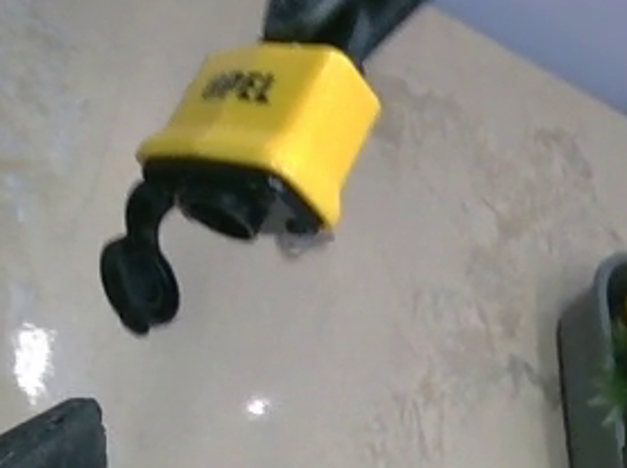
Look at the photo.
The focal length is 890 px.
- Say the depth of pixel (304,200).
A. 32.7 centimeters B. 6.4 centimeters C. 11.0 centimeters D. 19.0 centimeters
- D
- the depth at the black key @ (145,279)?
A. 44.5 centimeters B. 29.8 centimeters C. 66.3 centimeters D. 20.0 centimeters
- D
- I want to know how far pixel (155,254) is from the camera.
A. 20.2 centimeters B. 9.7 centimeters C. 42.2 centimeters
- A
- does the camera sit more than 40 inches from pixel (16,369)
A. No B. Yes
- A
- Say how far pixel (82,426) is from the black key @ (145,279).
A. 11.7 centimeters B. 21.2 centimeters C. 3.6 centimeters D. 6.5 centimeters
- D
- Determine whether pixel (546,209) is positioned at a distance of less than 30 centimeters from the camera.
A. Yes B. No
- B
